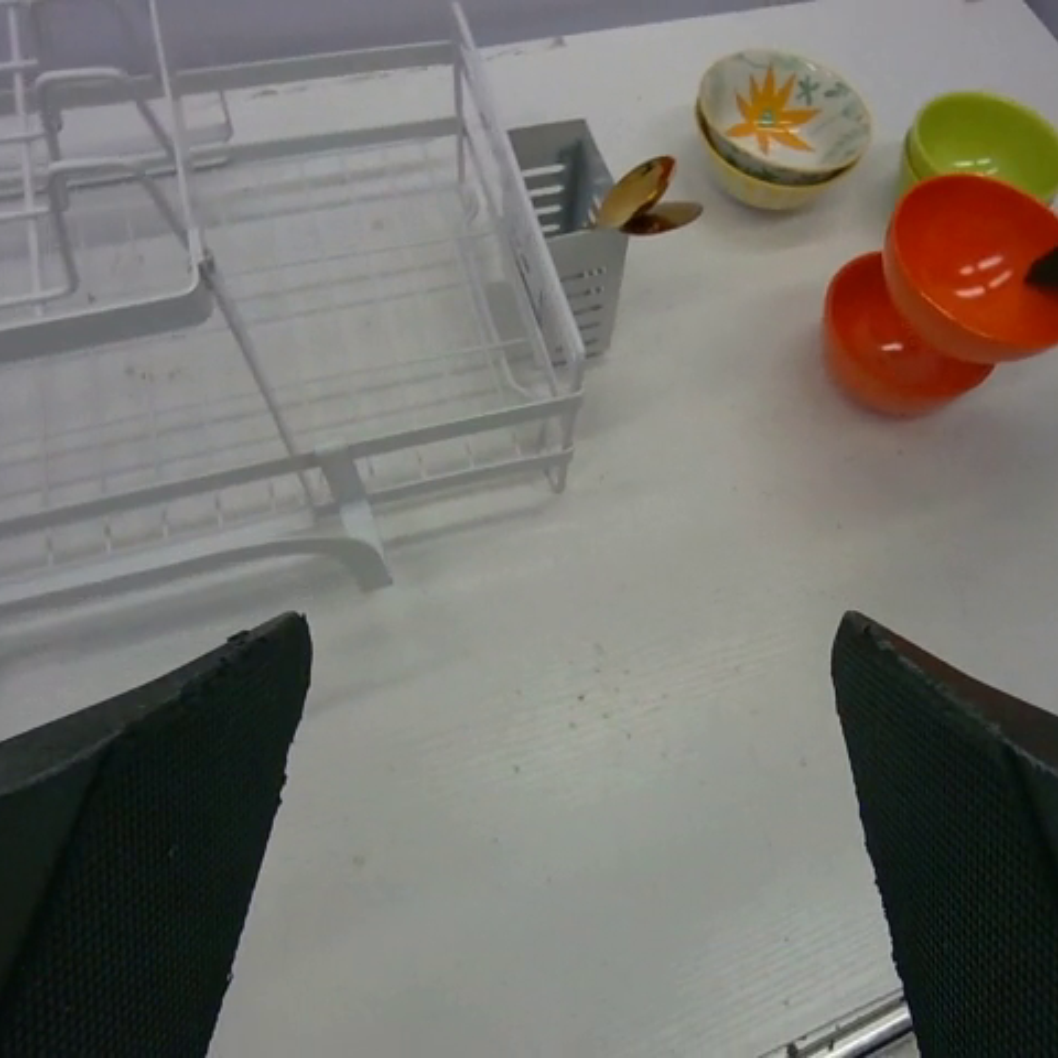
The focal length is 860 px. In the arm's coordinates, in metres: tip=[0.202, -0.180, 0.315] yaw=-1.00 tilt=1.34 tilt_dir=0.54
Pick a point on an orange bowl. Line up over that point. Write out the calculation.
Orange bowl: at (964, 243)
Spot straight below the gripper: (519, 884)
Offset right in the image ≈ 0.228 m
Offset up in the image ≈ 0.317 m
Image right, in the arm's axes = (cos(yaw), sin(yaw)) = (cos(-1.00), sin(-1.00)) = (0.540, -0.841)
Image up, in the arm's axes = (-sin(yaw), cos(yaw)) = (0.841, 0.540)
Move = offset right × image right + offset up × image up = 0.228 × (0.540, -0.841) + 0.317 × (0.841, 0.540) = (0.390, -0.021) m
Target = tip + move = (0.202, -0.180) + (0.390, -0.021) = (0.592, -0.201) m
Distance to move = √(0.390² + (-0.021)²) = 0.391 m
Lined up before the move (within 0.02 m)? 0.391 ≥ 0.02, so no
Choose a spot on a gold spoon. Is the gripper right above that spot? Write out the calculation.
Gold spoon: at (642, 186)
Spot straight below the gripper: (519, 884)
Offset right in the image ≈ 0.040 m
Offset up in the image ≈ 0.273 m
Image right, in the arm's axes = (cos(yaw), sin(yaw)) = (cos(-1.00), sin(-1.00)) = (0.540, -0.841)
Image up, in the arm's axes = (-sin(yaw), cos(yaw)) = (0.841, 0.540)
Move = offset right × image right + offset up × image up = 0.040 × (0.540, -0.841) + 0.273 × (0.841, 0.540) = (0.251, 0.114) m
Target = tip + move = (0.202, -0.180) + (0.251, 0.114) = (0.453, -0.066) m
Distance to move = √(0.251² + 0.114²) = 0.276 m
Lined up (within 0.02 m)? 0.276 ≥ 0.02, so no
